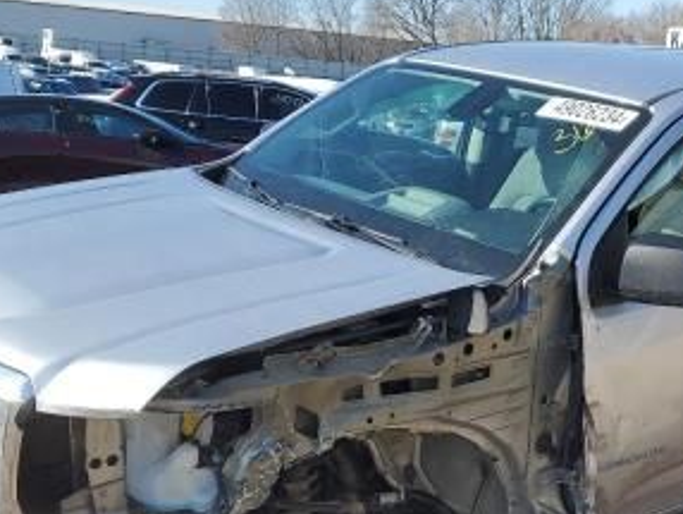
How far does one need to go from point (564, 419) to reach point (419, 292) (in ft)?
2.41

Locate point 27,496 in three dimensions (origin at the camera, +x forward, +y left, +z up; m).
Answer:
(3.10, 0.77, -0.59)

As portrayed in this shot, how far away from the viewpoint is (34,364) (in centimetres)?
299

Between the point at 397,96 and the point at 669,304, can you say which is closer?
the point at 669,304

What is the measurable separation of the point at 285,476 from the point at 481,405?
61 cm

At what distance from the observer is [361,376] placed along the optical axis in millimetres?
3248

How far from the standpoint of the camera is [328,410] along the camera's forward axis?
329cm

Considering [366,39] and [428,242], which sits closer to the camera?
[428,242]

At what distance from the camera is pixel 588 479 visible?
3.80 m

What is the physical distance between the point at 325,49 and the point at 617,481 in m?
75.6

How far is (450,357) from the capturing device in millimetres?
3471

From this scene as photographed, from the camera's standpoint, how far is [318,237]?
3.89 m

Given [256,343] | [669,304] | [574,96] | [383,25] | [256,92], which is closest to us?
[256,343]

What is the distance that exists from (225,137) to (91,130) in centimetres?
338

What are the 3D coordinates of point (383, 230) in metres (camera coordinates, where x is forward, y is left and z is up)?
(3.99, -0.14, 0.08)

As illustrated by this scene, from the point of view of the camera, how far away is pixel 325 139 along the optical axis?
478cm

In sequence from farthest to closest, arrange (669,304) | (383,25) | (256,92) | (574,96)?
(383,25) → (256,92) → (574,96) → (669,304)

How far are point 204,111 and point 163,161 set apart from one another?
3634 millimetres

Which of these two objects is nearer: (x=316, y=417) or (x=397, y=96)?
(x=316, y=417)

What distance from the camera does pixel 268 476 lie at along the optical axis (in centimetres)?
319

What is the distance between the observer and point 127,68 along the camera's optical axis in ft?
197

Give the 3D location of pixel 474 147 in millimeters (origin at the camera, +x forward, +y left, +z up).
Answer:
(4312, -463, 381)

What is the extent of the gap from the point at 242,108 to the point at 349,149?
12.9 metres
